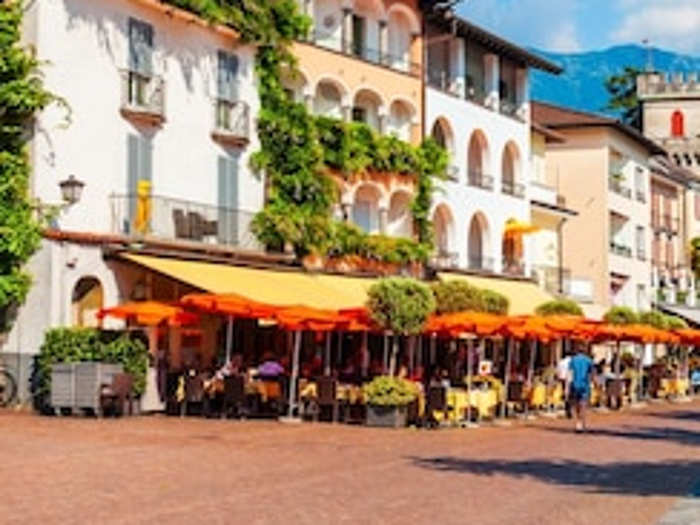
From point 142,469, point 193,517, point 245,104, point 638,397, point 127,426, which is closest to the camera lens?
point 193,517

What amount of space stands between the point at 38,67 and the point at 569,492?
20.6m

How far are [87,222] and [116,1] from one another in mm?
5372

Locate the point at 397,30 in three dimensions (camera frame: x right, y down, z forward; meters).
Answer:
(1.54, -7.57, 51.09)

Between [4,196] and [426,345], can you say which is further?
[426,345]

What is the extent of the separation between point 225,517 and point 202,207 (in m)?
24.9

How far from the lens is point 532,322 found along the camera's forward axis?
35.3m

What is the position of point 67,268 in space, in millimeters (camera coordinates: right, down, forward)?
(-6056, 112, 35030)

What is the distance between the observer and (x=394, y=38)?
50.9m

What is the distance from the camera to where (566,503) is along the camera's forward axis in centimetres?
1655

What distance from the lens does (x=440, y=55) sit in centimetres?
5411

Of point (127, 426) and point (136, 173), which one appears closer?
point (127, 426)

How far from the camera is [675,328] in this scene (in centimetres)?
4942

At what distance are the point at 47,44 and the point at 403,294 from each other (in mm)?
10554

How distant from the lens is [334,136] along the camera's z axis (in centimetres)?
4479

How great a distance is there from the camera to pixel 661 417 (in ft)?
131

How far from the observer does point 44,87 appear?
1382 inches

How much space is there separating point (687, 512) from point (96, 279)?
72.4 ft

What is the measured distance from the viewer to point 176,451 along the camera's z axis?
23.4 m

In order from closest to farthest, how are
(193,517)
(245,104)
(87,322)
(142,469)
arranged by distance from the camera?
(193,517)
(142,469)
(87,322)
(245,104)

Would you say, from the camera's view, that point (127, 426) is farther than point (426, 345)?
No

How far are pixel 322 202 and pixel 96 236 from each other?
31.9ft

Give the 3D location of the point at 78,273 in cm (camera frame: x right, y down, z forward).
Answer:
(-585, 24, 3526)
